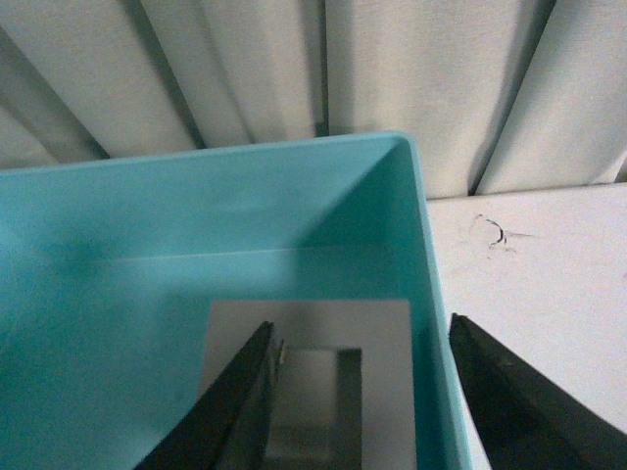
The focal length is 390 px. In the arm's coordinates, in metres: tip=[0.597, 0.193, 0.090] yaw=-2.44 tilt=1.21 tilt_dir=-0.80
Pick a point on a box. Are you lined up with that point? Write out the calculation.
Box: at (120, 249)
Going straight down, the gripper lands at: (362, 413)
Gap right in the picture ≈ -0.194 m
Gap up in the picture ≈ 0.150 m
Picture right, in the arm's axes = (cos(yaw), sin(yaw)) = (cos(-2.44), sin(-2.44)) = (-0.764, -0.645)
Picture up, in the arm's axes = (-sin(yaw), cos(yaw)) = (0.645, -0.764)
Move = gap right × picture right + gap up × picture up = -0.194 × (-0.764, -0.645) + 0.150 × (0.645, -0.764) = (0.245, 0.011) m
Goal = tip + move = (0.597, 0.193) + (0.245, 0.011) = (0.842, 0.204) m
Length of the move = √(0.245² + 0.011²) = 0.245 m
Lined up (within 0.02 m)? 0.245 ≥ 0.02, so no
